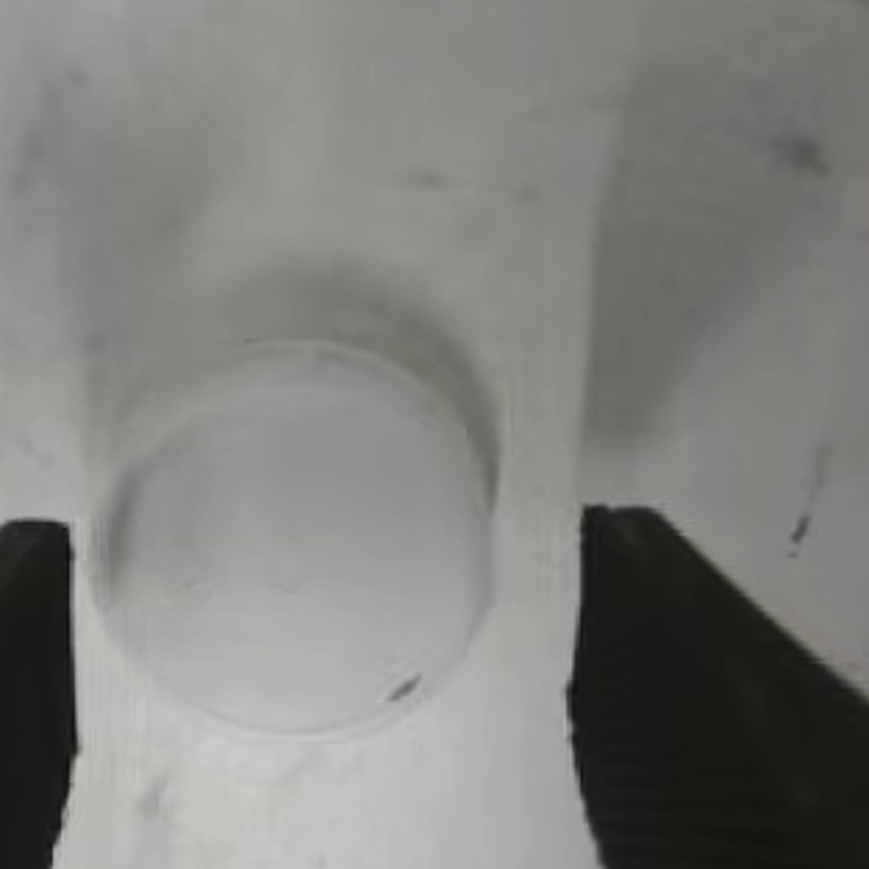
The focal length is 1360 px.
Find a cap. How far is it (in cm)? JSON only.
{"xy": [292, 534], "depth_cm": 12.8}
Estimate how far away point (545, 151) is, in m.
0.125
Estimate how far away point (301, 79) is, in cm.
12.4
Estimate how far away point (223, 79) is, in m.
0.125
